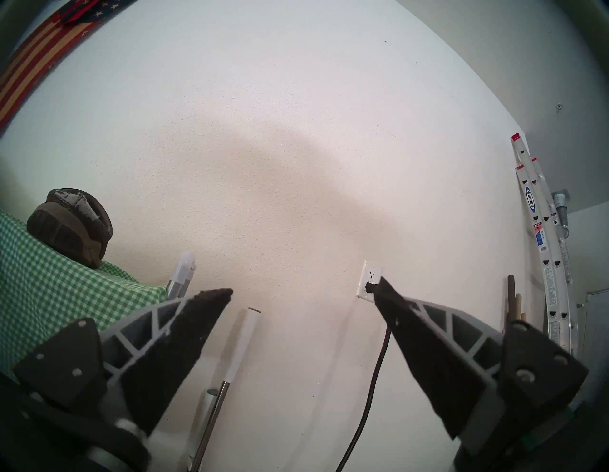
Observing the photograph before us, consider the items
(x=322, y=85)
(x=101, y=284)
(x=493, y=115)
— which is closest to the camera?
(x=101, y=284)

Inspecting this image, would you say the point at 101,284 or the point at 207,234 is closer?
the point at 101,284

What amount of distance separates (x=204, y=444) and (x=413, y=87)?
4.980ft

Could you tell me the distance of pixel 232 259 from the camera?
0.542 m

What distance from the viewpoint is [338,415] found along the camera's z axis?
0.557 m

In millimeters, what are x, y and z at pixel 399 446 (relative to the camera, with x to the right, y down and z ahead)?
(313, 688, 603)

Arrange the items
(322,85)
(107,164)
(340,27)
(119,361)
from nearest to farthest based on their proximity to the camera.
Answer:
(119,361), (107,164), (322,85), (340,27)

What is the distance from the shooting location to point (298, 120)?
0.710 m

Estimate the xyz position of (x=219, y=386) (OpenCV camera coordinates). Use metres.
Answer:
(-0.179, 0.339, 0.466)

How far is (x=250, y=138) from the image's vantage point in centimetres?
63.0

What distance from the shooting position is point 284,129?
683 millimetres

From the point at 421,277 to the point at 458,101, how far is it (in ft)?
3.878

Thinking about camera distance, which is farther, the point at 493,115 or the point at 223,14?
the point at 493,115

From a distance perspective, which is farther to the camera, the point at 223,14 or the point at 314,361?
the point at 223,14

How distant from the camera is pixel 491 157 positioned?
4.117ft

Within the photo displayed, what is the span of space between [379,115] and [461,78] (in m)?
1.129

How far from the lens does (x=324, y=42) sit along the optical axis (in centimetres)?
85.6

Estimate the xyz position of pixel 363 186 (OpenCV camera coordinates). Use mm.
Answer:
(208, -149, 758)

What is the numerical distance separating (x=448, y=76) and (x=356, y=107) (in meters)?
1.006

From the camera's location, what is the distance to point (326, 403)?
1.812 ft

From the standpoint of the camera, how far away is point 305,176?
675 mm

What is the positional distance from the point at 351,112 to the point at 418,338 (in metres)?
0.889

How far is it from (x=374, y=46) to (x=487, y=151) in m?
0.915
